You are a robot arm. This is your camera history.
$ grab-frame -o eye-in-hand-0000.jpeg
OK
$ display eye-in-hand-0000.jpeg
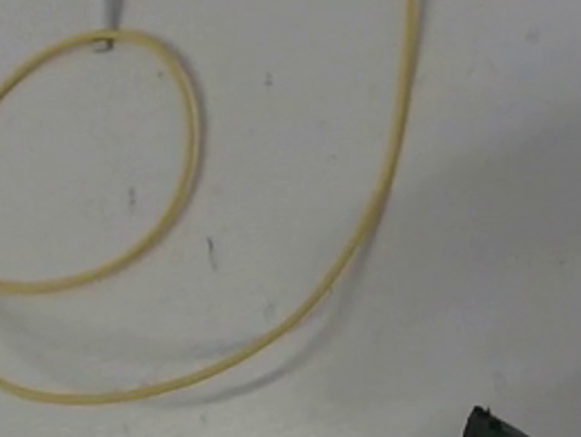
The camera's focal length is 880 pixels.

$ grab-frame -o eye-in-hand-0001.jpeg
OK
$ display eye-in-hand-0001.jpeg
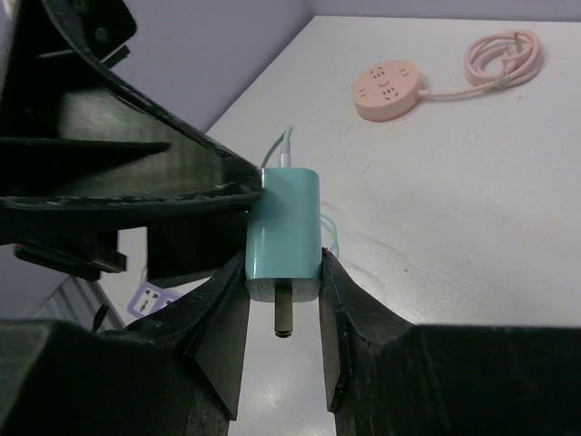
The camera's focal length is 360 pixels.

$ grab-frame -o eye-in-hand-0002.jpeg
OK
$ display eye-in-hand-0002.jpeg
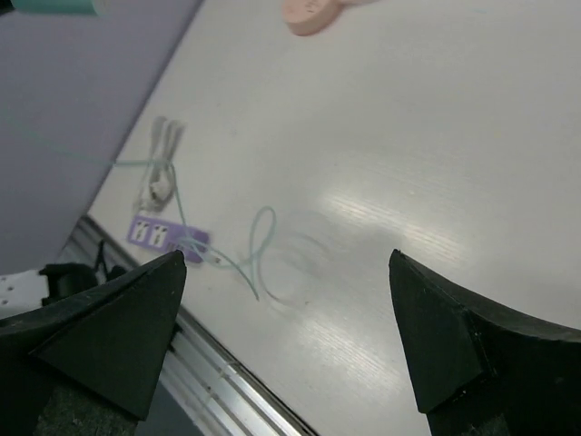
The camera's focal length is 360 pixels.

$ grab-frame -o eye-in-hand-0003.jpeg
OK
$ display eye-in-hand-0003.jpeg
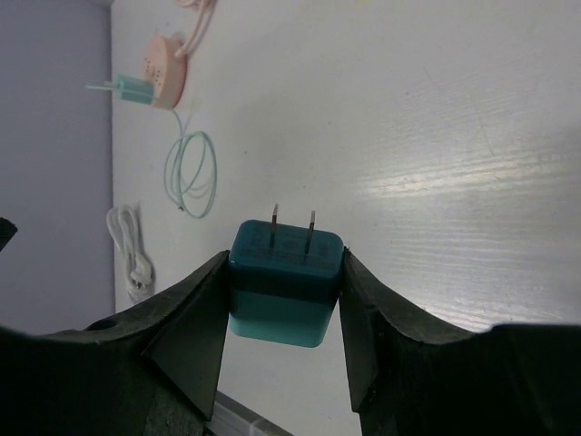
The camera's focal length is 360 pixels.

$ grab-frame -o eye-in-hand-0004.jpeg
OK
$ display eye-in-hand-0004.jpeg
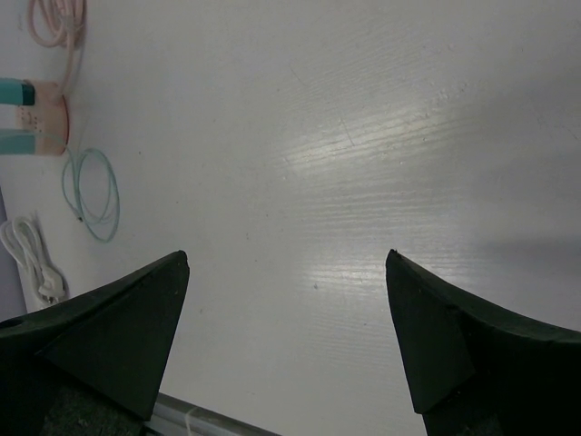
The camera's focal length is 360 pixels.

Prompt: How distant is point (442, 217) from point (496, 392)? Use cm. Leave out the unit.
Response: 15.3

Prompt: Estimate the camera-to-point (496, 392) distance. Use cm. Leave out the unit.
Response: 6.5

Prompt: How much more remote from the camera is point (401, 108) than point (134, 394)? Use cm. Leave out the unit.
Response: 11.0

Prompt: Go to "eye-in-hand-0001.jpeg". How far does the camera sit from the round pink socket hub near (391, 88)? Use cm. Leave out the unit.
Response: 51.4

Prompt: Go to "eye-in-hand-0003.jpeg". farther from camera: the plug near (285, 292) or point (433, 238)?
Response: point (433, 238)

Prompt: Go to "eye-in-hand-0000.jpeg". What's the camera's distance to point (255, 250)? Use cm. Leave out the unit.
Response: 29.0

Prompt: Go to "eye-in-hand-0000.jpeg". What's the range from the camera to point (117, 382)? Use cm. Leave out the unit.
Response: 29.1

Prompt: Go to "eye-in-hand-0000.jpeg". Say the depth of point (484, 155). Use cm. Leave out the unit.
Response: 27.7

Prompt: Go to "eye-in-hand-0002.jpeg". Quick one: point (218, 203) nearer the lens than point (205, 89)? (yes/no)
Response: yes

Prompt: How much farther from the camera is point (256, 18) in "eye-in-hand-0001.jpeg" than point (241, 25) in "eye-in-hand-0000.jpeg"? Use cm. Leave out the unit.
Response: 40.0

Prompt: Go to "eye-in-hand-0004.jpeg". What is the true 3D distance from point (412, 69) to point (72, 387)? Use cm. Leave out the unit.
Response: 21.1

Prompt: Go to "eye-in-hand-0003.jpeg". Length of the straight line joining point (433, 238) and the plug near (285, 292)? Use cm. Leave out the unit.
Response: 14.3

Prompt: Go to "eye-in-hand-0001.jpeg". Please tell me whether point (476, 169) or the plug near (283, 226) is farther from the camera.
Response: point (476, 169)

